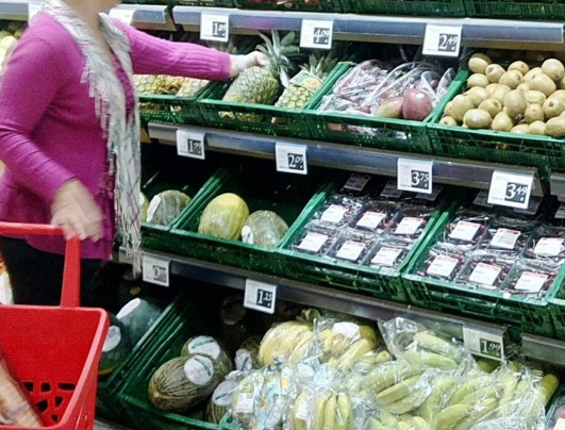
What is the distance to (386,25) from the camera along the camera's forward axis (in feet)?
9.79

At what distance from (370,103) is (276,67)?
517 mm

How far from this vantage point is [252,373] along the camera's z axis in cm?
305

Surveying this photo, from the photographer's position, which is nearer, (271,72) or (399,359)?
(399,359)

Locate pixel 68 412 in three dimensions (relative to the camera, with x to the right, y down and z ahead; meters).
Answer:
(-0.50, 0.47, 2.22)

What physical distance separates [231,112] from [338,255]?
2.29ft

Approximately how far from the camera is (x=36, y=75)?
2.52m

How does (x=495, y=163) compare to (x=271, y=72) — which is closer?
(x=495, y=163)

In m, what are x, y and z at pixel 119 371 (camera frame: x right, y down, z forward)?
(-0.57, 0.56, 3.32)

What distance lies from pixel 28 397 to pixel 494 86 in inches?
63.6

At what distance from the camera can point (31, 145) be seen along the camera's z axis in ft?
8.29

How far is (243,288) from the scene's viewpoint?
3.37 meters

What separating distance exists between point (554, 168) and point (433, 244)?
0.49m

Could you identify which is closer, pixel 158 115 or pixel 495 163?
pixel 495 163

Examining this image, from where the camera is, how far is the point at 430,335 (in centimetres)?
279

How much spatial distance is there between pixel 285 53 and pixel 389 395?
4.73ft

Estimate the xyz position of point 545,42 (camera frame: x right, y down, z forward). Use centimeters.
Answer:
(78, -51, 267)

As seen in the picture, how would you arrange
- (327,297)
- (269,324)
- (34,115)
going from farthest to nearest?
(269,324) → (327,297) → (34,115)

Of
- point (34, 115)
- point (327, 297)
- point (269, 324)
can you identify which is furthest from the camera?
point (269, 324)

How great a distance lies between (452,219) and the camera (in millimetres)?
2991

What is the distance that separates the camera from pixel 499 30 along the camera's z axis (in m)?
2.74

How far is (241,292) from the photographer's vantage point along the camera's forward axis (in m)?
3.64

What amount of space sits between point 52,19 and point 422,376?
1.45m
